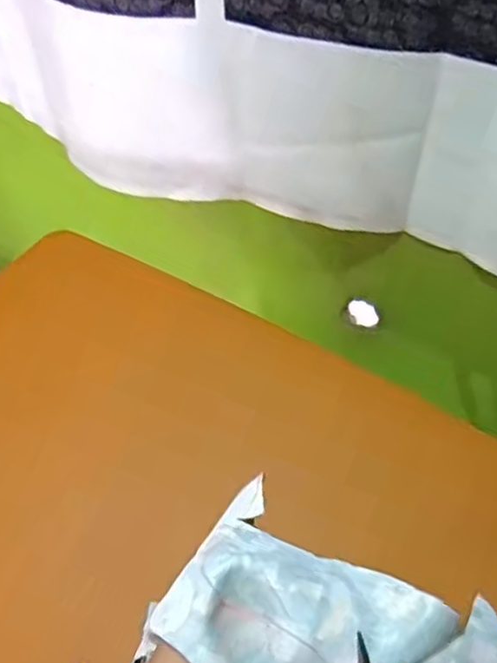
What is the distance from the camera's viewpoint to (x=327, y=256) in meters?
1.02

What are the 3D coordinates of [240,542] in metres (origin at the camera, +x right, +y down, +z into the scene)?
(-0.003, 0.091, 0.284)

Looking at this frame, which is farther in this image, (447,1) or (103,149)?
(103,149)

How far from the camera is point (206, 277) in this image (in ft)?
3.81

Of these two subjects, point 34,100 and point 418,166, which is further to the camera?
point 34,100

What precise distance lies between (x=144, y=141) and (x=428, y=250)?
0.38m

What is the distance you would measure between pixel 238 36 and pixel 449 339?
0.47 metres

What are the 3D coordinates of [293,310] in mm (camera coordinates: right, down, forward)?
(69, -26, 1109)

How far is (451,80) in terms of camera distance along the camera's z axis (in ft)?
2.40

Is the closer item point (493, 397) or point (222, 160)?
point (222, 160)

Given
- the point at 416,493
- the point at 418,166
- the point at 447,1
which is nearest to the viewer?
the point at 416,493

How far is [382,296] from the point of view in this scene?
100.8cm

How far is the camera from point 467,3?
65.8 cm

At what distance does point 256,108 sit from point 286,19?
0.12 metres

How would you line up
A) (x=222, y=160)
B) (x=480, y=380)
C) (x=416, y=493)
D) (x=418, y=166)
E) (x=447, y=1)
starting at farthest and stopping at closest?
(x=480, y=380) > (x=222, y=160) > (x=418, y=166) > (x=447, y=1) > (x=416, y=493)

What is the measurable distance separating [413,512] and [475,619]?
0.11 metres

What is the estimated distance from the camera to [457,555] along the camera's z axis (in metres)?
0.51

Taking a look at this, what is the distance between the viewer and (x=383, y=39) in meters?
0.71

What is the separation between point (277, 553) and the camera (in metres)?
0.28

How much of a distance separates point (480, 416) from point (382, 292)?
230 mm

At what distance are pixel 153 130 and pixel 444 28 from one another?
0.36 metres

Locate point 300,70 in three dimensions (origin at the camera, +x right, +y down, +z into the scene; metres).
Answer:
(0.051, -0.257, 0.769)

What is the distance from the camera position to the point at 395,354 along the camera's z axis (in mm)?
1040
